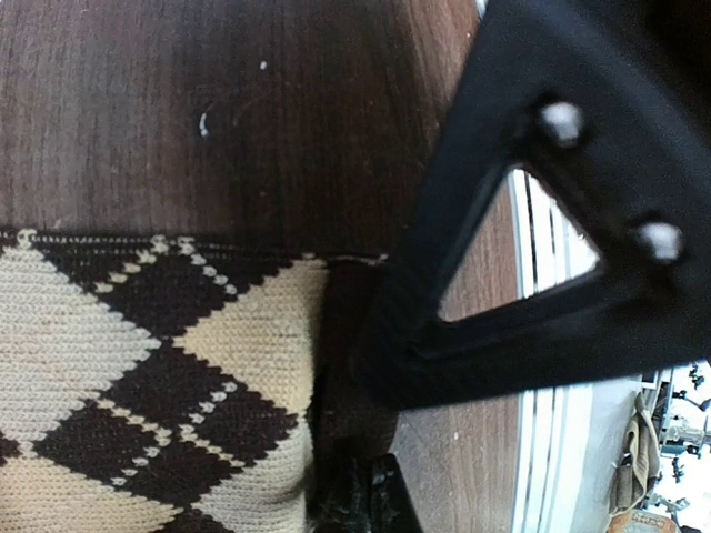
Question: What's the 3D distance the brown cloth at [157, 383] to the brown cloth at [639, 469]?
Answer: 635 millimeters

